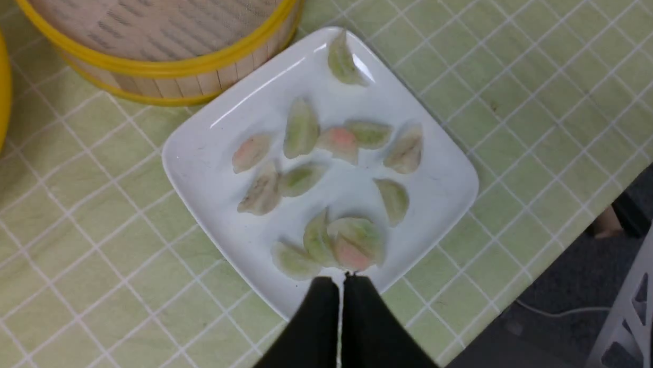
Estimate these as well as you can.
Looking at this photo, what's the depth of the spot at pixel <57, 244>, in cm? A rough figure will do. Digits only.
42
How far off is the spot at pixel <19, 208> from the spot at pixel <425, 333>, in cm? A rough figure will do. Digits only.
38
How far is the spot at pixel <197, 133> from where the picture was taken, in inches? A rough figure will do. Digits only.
17
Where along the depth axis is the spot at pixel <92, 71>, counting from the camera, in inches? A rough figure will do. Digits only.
17
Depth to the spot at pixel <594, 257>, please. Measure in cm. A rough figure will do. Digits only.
127
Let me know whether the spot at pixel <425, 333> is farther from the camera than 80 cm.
No.
